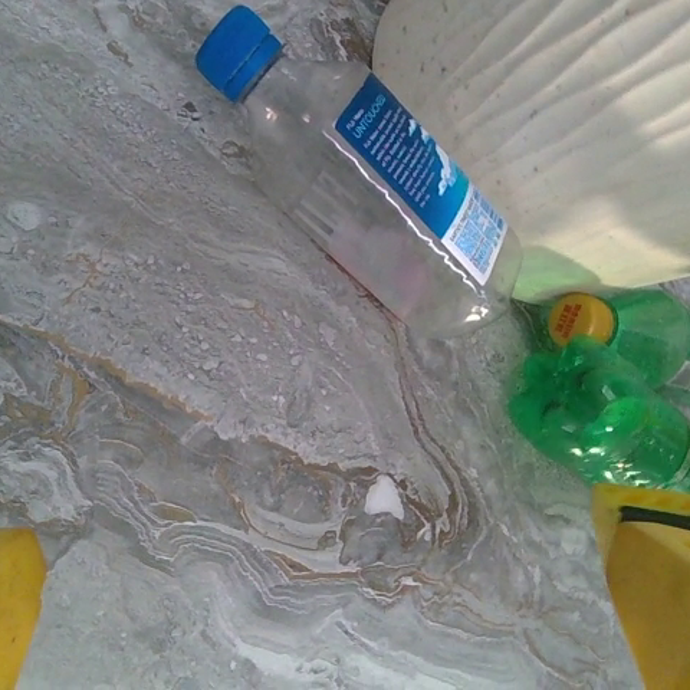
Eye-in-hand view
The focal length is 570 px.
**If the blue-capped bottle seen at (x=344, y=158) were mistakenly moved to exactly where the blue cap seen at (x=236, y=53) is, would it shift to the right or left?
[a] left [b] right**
a

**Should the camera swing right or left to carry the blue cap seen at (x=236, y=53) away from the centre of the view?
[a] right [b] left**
a

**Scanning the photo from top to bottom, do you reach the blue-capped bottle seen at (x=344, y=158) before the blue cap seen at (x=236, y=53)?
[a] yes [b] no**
b

